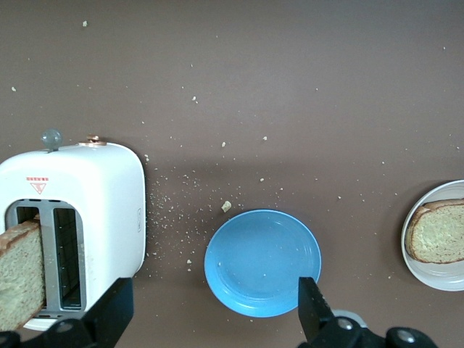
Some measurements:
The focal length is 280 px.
1. From the camera's own point of view, is the toaster toward its right or left?
left
2. Is the left half of the image free of the toaster?
no
